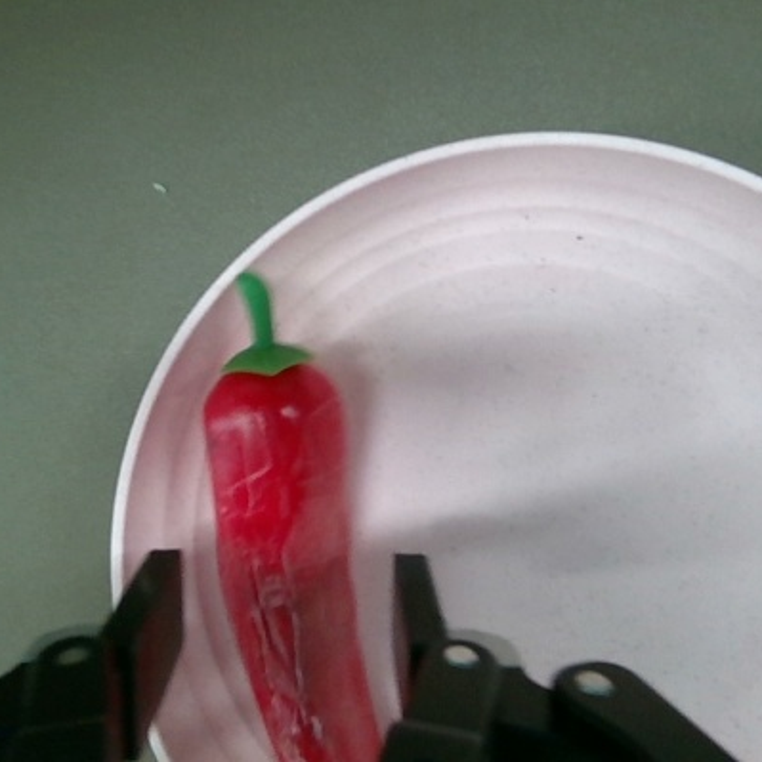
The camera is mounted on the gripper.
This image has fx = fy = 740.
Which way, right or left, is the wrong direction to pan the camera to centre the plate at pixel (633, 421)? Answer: left
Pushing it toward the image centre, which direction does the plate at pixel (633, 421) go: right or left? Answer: left
